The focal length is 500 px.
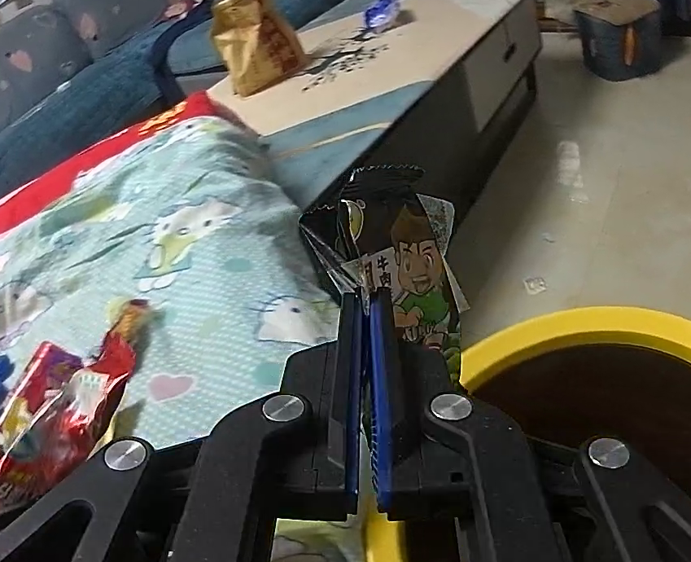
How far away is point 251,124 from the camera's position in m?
0.992

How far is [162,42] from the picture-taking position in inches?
81.06

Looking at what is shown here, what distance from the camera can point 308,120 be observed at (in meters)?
0.914

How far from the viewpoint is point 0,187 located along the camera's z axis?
1.701 m

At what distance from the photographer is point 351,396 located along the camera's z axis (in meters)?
0.091

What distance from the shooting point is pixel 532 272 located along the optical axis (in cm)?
103.1

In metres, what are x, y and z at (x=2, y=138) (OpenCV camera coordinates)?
(-1.601, -0.582, 1.858)

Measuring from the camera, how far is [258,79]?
3.628ft

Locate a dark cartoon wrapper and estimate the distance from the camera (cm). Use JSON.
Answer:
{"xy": [407, 269], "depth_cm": 12.7}

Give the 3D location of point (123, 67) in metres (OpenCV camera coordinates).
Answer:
(-1.084, -0.984, 2.084)

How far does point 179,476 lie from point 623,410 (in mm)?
370

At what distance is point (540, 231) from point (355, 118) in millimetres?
531

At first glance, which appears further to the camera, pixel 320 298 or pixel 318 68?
pixel 318 68

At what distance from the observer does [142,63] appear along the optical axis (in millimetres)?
2106

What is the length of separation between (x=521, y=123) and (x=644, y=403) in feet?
4.233

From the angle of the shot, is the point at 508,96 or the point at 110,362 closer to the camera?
the point at 110,362

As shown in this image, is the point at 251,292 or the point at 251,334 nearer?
the point at 251,334

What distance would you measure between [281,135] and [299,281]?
565 mm
